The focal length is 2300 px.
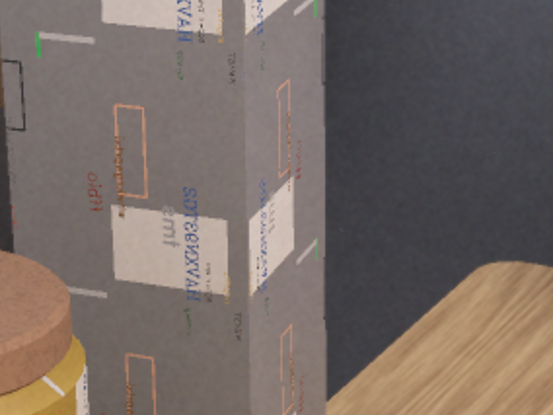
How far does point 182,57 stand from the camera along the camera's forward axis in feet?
2.14

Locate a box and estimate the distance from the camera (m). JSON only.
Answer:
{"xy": [178, 186], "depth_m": 0.669}

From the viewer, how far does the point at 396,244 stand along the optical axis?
3.115ft

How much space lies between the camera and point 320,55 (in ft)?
2.33

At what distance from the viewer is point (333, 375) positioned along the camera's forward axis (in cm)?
83.9

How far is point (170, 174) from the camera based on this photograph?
0.67 meters

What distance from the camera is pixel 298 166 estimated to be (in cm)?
70.3

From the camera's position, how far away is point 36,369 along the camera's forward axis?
23.31 inches
